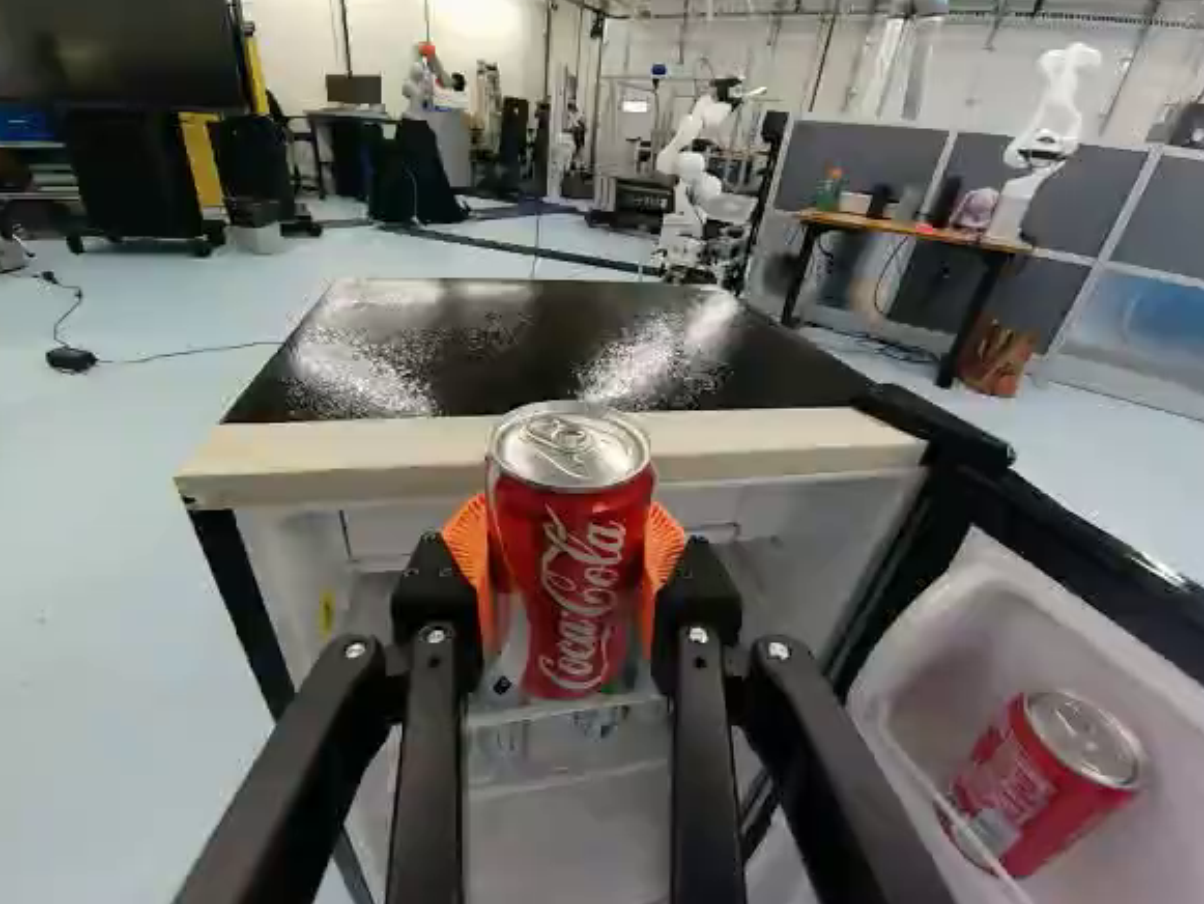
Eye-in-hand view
Query: A card covers exactly one half of the image, left or right. Which half must it be if the fridge at pixel (879, 533) is hidden?
Result: right
Query: Someone directly in front of the camera, looking back at it, wants to face the fridge at pixel (879, 533). Should they turn left or right?
Result: left
